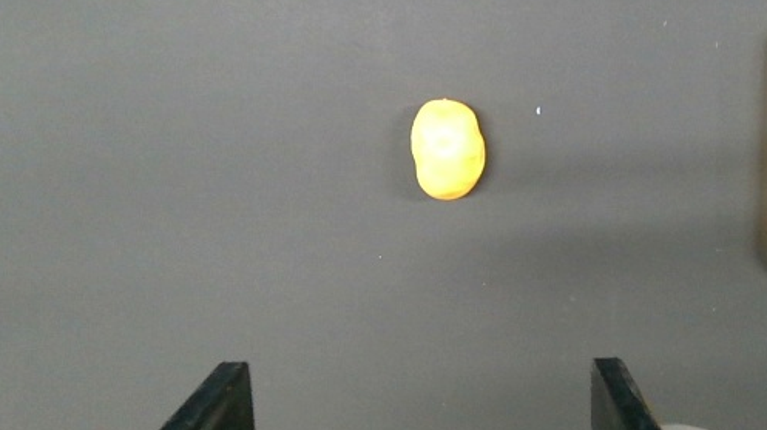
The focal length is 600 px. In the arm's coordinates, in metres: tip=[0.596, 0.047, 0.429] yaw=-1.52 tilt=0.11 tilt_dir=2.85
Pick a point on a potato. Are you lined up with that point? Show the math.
Potato: at (448, 150)
Where the gripper would land: (466, 159)
Gap right in the picture ≈ -0.017 m
Gap up in the picture ≈ 0.010 m
Picture right, in the arm's axes = (cos(yaw), sin(yaw)) = (cos(-1.52), sin(-1.52)) = (0.051, -0.999)
Picture up, in the arm's axes = (-sin(yaw), cos(yaw)) = (0.999, 0.051)
Move = gap right × picture right + gap up × picture up = -0.017 × (0.051, -0.999) + 0.010 × (0.999, 0.051) = (0.009, 0.017) m
Target = tip + move = (0.596, 0.047) + (0.009, 0.017) = (0.605, 0.064) m
Distance to move = √(0.009² + 0.017²) = 0.019 m
Lined up (within 0.02 m)? 0.019 < 0.02, so yes
